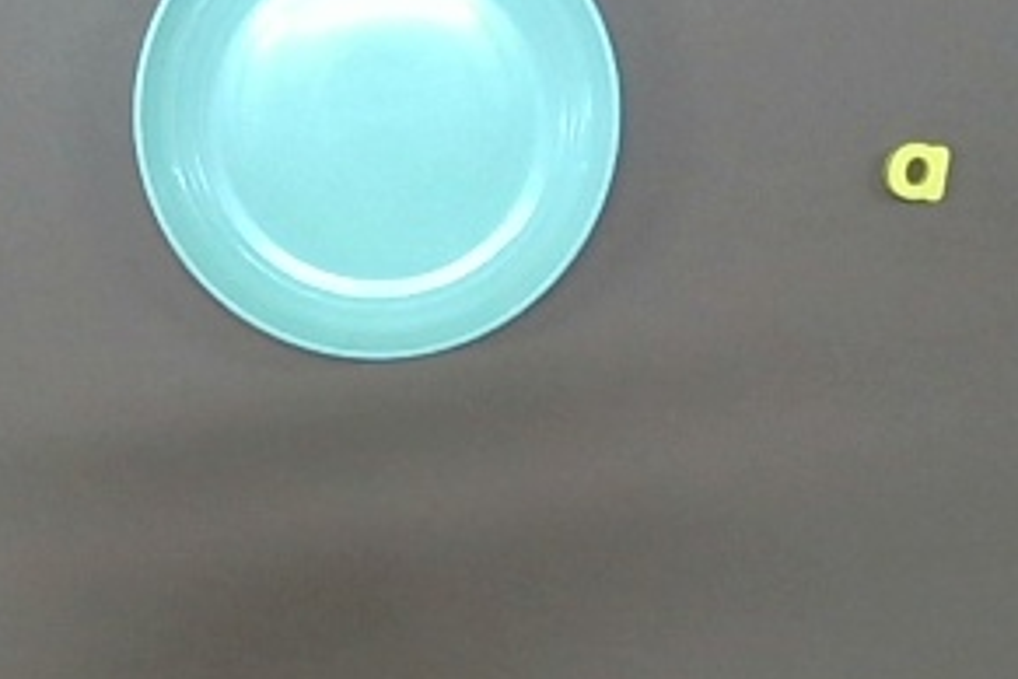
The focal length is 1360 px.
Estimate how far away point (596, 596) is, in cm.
60.4
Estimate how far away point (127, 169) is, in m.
0.58
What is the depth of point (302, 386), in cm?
59.1
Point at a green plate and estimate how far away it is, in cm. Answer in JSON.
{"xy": [379, 71], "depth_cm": 56.7}
